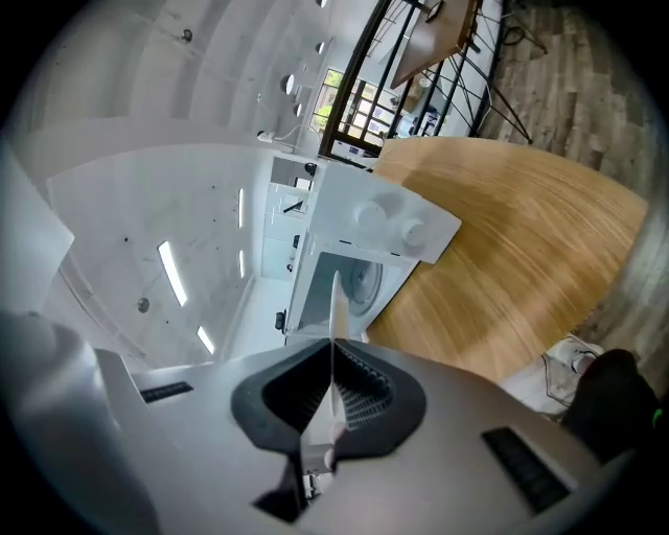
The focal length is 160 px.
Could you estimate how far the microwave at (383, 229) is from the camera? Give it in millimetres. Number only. 220
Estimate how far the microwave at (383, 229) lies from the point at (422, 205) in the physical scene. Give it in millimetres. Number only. 69
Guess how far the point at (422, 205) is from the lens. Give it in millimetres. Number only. 203
